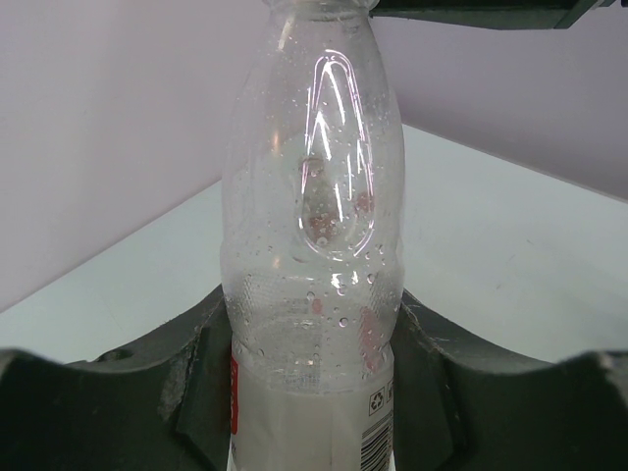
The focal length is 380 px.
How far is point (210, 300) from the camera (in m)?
0.116
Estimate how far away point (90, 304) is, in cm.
58.9
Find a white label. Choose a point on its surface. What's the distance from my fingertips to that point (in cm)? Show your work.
Where the fingertips would meet: pixel (312, 283), depth ≈ 14.9 cm
White label: pixel (287, 431), depth ≈ 9.1 cm
Ahead = object depth − fingertip depth = 9.1 − 14.9 = -5.8 cm
Right of the fingertips ≈ -0.5 cm
Down from the fingertips ≈ 2.8 cm
Straight-line distance = √(ahead² + right² + down²) = √((-5.8)² + (-0.5)² + 2.8²) = 6.5 cm
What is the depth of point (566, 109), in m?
0.653
